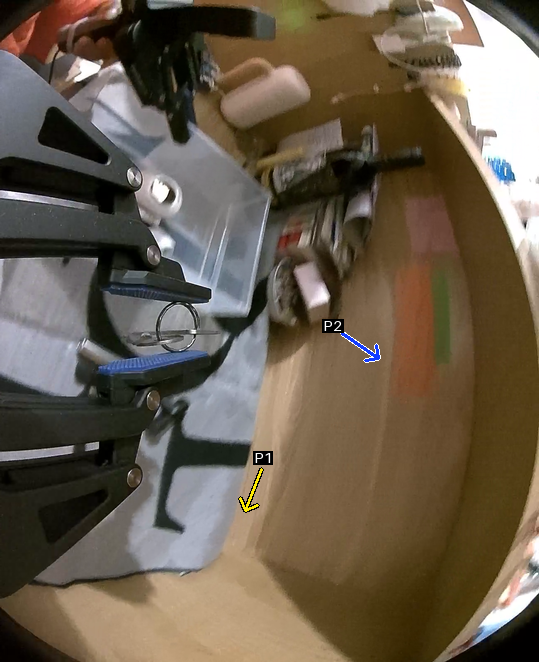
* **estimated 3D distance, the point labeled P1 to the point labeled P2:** 341 mm
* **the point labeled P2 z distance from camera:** 355 mm
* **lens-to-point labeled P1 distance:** 360 mm
